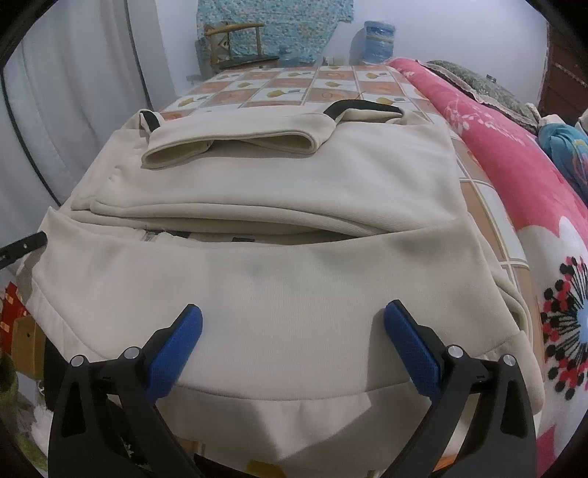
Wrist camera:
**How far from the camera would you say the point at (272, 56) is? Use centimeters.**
117.5 centimeters

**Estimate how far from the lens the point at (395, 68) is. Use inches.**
19.6 inches

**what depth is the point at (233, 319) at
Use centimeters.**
11.1 centimeters

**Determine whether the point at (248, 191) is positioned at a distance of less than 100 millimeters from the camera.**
no

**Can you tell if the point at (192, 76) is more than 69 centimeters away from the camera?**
yes

